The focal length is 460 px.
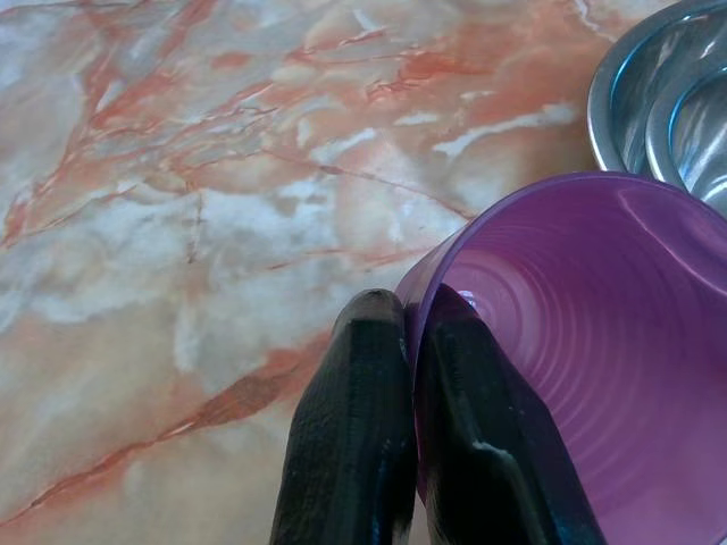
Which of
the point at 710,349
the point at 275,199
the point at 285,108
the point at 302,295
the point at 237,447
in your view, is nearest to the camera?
the point at 710,349

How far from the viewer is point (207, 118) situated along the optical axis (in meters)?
0.280

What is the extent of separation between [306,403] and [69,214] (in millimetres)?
253

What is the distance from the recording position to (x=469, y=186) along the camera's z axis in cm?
21.8

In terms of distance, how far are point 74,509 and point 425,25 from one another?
0.312 m

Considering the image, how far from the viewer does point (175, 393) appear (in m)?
0.189

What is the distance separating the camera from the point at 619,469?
0.119 m

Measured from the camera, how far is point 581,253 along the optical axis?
0.128m

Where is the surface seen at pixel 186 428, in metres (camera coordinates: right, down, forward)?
(-0.071, 0.062, 0.180)

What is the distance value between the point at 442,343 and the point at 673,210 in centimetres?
6.3

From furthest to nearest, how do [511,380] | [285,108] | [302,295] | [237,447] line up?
[285,108] > [302,295] > [237,447] > [511,380]

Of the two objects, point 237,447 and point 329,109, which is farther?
point 329,109

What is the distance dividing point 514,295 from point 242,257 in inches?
4.99

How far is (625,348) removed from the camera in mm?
128

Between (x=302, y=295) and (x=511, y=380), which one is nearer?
(x=511, y=380)

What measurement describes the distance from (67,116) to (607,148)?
1.075 feet

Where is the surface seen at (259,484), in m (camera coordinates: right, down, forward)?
(-0.039, 0.077, 0.166)

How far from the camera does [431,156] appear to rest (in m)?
0.233

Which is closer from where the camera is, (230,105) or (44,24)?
(230,105)

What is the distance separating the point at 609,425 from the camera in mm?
127

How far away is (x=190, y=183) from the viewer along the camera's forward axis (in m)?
0.252

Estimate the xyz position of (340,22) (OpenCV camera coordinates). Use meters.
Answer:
(-0.017, -0.169, 0.310)

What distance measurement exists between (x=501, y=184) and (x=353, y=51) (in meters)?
0.142
